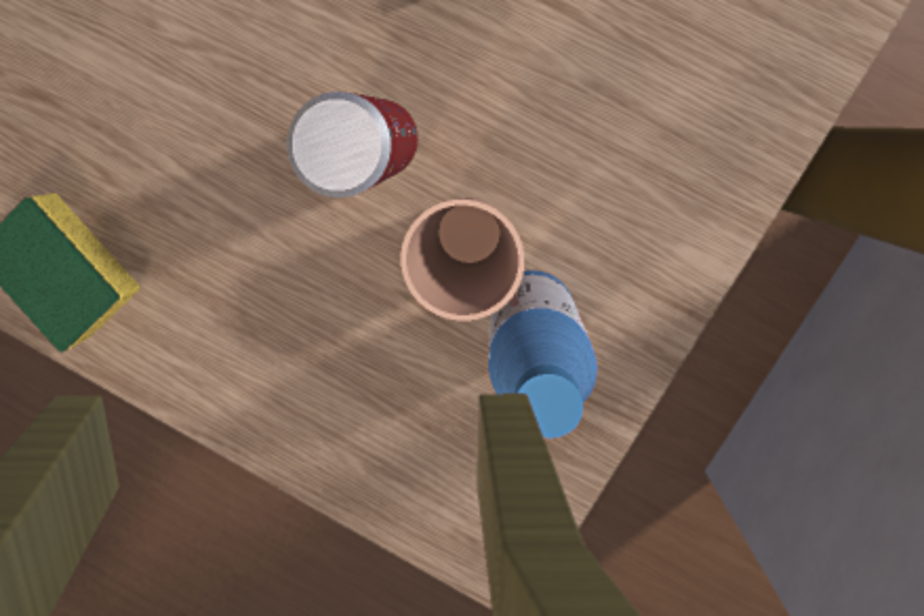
Lateral shift needed to align the end effector with the bottle at (544, 352) in cm? Roughly is fine. Answer in a sentence.
Answer: For the fingers to line up with the bottle at (544, 352), the hand should shift 8 centimeters to the right.
Am I, at my fingertips, closer than 20 centimeters to the cup?
Answer: No
How far must I push the gripper forward so the fingertips line up with the sponge at (55, 270) in cm? Roughly is fine. Answer in a sentence.
Answer: The axial distance from the jaws to the sponge at (55, 270) is 35 centimeters.
